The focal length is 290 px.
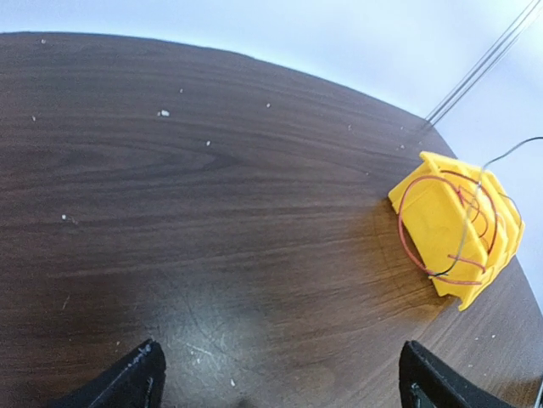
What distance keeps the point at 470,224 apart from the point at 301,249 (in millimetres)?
183

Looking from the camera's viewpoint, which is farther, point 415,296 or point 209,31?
point 209,31

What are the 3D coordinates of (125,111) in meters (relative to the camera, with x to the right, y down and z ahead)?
(-0.143, -0.094, 0.229)

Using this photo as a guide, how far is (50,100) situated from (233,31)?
0.995 feet

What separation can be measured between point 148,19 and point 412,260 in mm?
481

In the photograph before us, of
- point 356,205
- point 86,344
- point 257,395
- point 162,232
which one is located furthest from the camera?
point 356,205

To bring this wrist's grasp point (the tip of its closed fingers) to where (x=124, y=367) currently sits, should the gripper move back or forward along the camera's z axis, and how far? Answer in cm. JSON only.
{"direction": "back", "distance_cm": 2.4}

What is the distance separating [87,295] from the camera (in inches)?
5.43

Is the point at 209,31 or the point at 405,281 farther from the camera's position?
the point at 209,31

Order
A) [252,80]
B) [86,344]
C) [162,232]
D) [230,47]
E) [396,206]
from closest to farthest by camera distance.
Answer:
[86,344] → [162,232] → [396,206] → [252,80] → [230,47]

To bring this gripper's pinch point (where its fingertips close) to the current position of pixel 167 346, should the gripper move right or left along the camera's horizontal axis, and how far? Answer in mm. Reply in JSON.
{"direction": "left", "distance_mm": 66}

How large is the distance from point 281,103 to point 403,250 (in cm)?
24.2

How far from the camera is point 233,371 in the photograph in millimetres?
155

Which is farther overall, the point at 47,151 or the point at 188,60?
the point at 188,60

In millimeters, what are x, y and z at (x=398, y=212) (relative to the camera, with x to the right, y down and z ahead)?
(147, 1, 330)

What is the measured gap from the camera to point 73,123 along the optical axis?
0.194 m

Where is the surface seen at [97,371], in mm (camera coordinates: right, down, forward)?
(-99, 86, 118)

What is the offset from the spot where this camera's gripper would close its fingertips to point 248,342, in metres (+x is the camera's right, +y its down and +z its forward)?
(-0.021, 0.030, 0.077)

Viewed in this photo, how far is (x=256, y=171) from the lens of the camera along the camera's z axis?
10.39 inches

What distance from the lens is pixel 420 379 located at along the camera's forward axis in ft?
0.242

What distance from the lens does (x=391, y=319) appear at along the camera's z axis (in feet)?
0.778

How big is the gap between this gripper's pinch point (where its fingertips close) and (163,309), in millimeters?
96

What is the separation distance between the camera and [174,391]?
5.20 inches

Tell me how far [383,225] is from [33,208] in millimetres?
332

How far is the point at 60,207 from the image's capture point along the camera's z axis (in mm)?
155

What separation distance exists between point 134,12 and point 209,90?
18.8 centimetres

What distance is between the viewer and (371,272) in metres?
0.259
